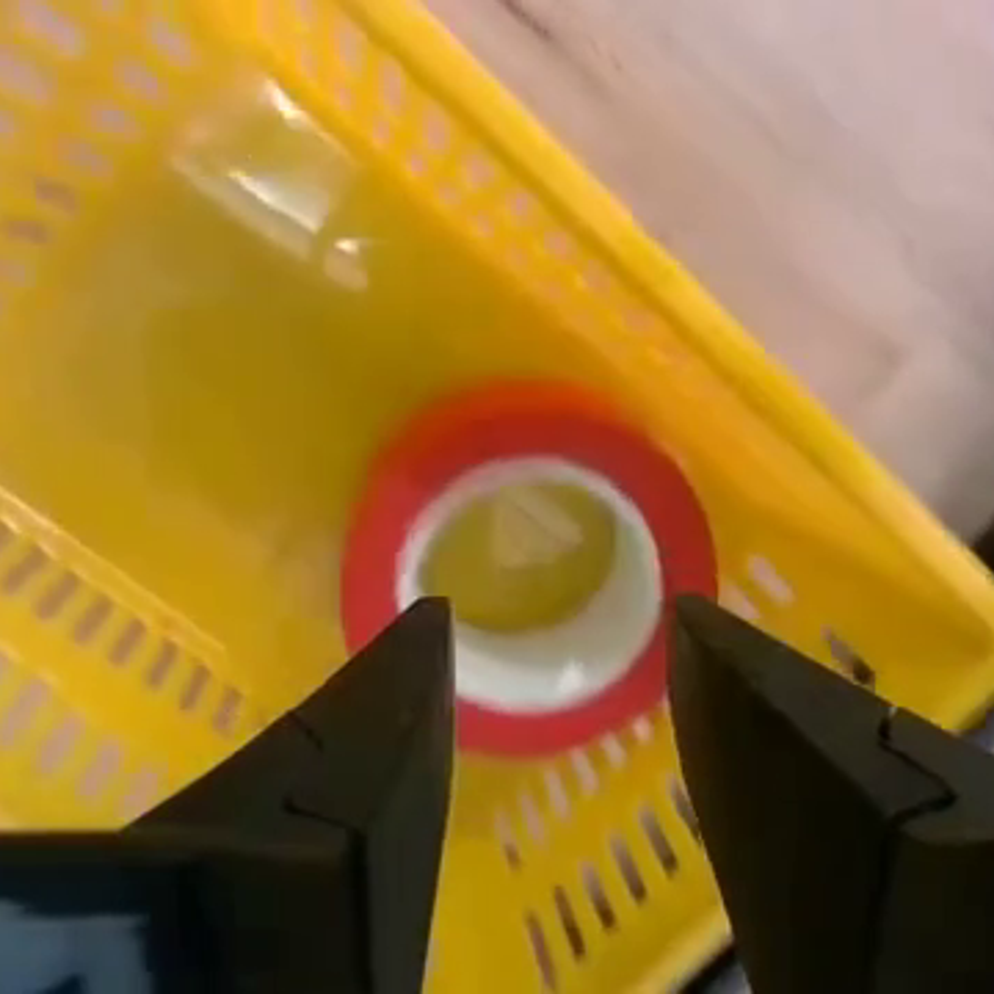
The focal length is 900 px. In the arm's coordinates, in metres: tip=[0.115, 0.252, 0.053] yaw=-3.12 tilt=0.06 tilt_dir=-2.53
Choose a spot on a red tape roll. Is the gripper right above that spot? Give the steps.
Red tape roll: pixel (503, 423)
Spot straight below the gripper: (535, 499)
Error right in the image ≈ -0.007 m
Error up in the image ≈ 0.018 m
Image right, in the arm's axes = (cos(yaw), sin(yaw)) = (cos(-3.12), sin(-3.12)) = (-1.000, -0.022)
Image up, in the arm's axes = (-sin(yaw), cos(yaw)) = (0.022, -1.000)
Move = error right × image right + error up × image up = -0.007 × (-1.000, -0.022) + 0.018 × (0.022, -1.000) = (0.007, -0.018) m
Goal = tip + move = (0.115, 0.252) + (0.007, -0.018) = (0.122, 0.234) m
Length of the move = √(0.007² + (-0.018)²) = 0.019 m
Lined up (within 0.02 m)? 0.019 < 0.02, so yes
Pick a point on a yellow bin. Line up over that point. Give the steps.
Yellow bin: pixel (153, 233)
Spot straight below the gripper: (535, 499)
Error right in the image ≈ -0.064 m
Error up in the image ≈ 0.046 m
Image right, in the arm's axes = (cos(yaw), sin(yaw)) = (cos(-3.12), sin(-3.12)) = (-1.000, -0.022)
Image up, in the arm's axes = (-sin(yaw), cos(yaw)) = (0.022, -1.000)
Move = error right × image right + error up × image up = -0.064 × (-1.000, -0.022) + 0.046 × (0.022, -1.000) = (0.065, -0.045) m
Goal = tip + move = (0.115, 0.252) + (0.065, -0.045) = (0.180, 0.207) m
Length of the move = √(0.065² + (-0.045)²) = 0.079 m
Already lined up (within 0.02 m)? 0.079 ≥ 0.02, so no
